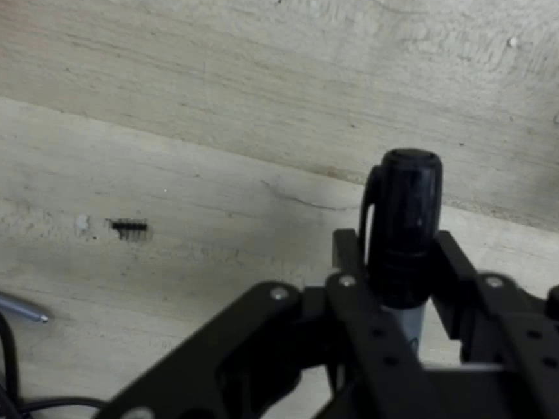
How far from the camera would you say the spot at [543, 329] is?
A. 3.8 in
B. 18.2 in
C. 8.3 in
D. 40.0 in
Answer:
A. 3.8 in
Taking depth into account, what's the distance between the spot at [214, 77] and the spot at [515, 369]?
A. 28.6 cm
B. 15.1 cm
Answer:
B. 15.1 cm
